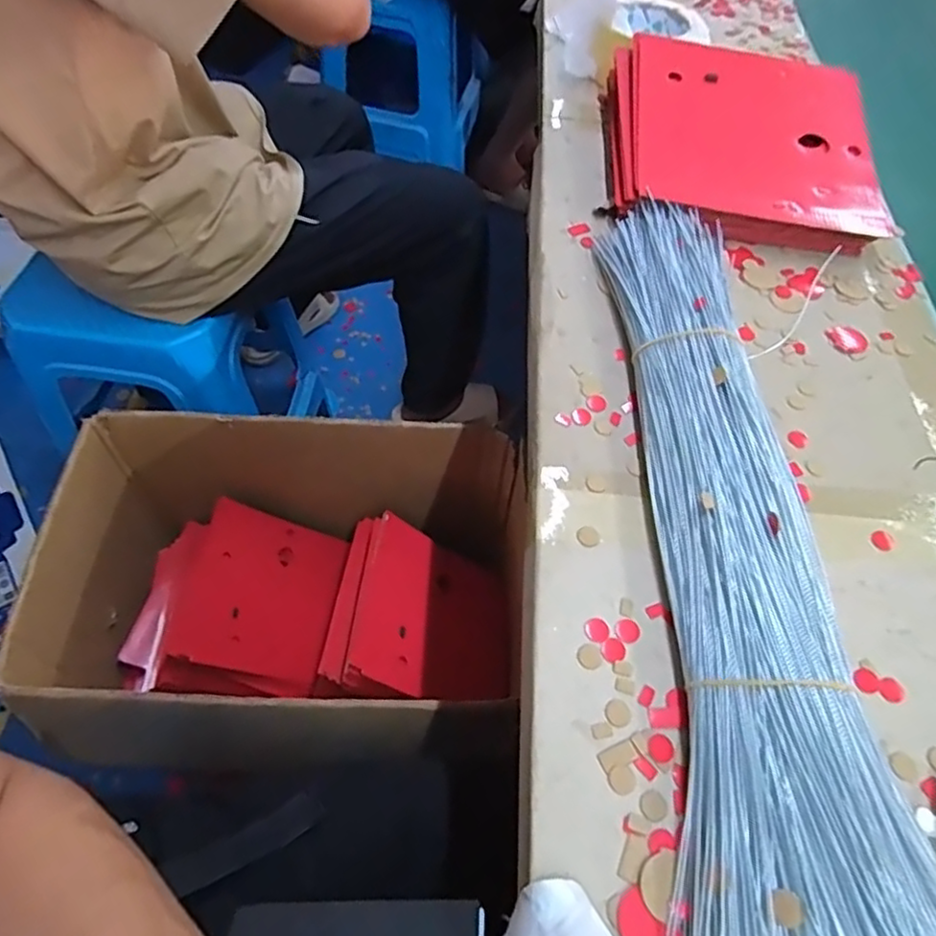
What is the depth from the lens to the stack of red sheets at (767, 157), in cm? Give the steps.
Opposite edges: (603, 122), (875, 169)
Real size across the view ~ 25.7 cm
Size in pixels = sqrt((875 - 603)**2 + (169 - 122)**2) = 276 px
Focal length ~ 650 px
Distance from the camera = focal length * real size / size in pixels = 650 * 25.7 / 276 = 60.5 cm
